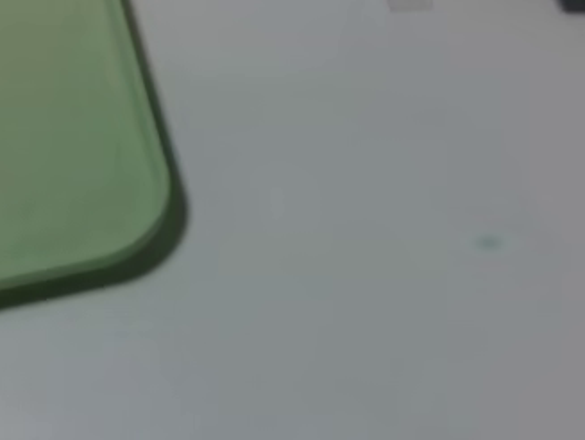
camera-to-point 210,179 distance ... 42.0cm
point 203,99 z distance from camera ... 44.1cm
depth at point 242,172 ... 42.2cm
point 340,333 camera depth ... 38.6cm
